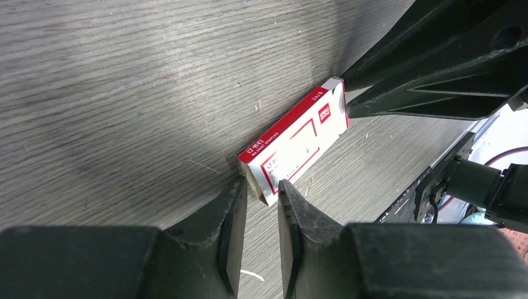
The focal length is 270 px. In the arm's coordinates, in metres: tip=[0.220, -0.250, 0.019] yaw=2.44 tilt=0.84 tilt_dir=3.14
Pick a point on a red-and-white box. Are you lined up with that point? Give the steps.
Red-and-white box: at (279, 157)
Spot straight below the gripper: (259, 183)
Error right in the image ≈ 0.010 m
Error up in the image ≈ 0.015 m
Image right, in the arm's axes = (cos(yaw), sin(yaw)) = (cos(2.44), sin(2.44)) = (-0.764, 0.645)
Image up, in the arm's axes = (-sin(yaw), cos(yaw)) = (-0.645, -0.764)
Move = error right × image right + error up × image up = 0.010 × (-0.764, 0.645) + 0.015 × (-0.645, -0.764) = (-0.017, -0.005) m
Target = tip + move = (0.220, -0.250) + (-0.017, -0.005) = (0.203, -0.255) m
Length of the move = √((-0.017)² + (-0.005)²) = 0.018 m
Lined up (within 0.02 m)? 0.018 < 0.02, so yes
